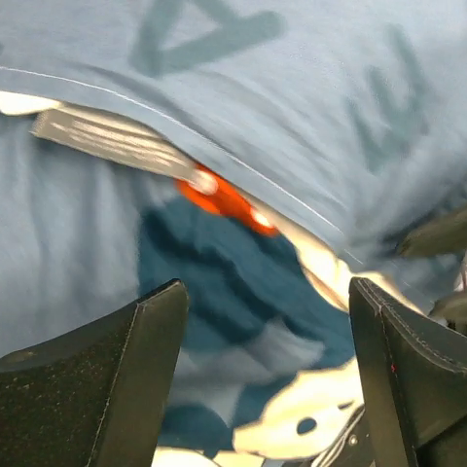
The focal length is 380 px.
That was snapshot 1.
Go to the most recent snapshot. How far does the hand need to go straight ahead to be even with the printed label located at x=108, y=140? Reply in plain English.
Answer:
Only counting the approach direction, the printed label located at x=108, y=140 is forward of the fingertip plane by 0.038 m.
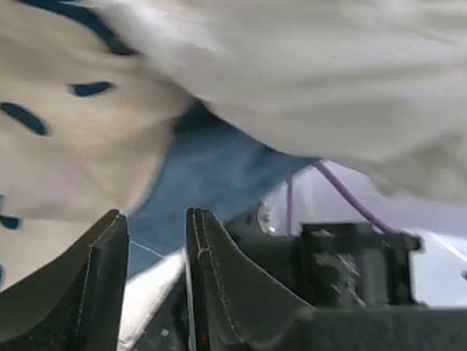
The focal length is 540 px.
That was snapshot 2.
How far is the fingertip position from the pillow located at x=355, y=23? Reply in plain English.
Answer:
The gap from the gripper tips to the pillow located at x=355, y=23 is around 0.072 m.
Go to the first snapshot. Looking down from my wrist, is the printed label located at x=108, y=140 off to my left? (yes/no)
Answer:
Yes.
